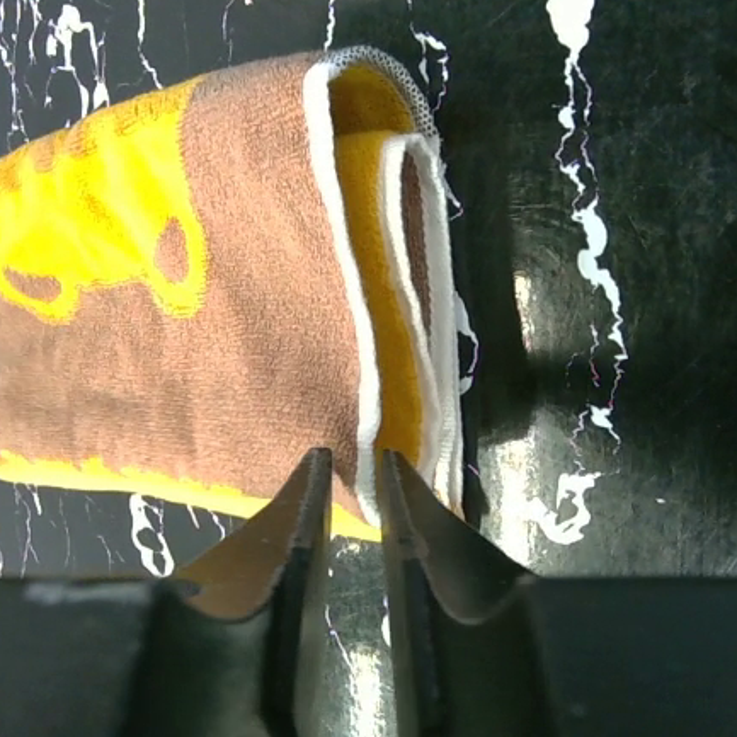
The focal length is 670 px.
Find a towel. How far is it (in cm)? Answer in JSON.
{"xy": [194, 288], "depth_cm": 20.1}
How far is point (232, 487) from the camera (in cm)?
19.2
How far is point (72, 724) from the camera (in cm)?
3.5
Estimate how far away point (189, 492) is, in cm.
20.9
